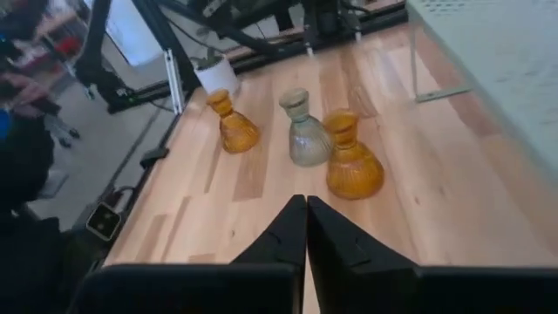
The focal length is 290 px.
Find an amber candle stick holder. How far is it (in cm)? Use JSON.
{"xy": [355, 169], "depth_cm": 30.9}
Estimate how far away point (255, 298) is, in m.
0.036
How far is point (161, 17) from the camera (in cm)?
61.0
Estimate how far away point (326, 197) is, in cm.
33.6
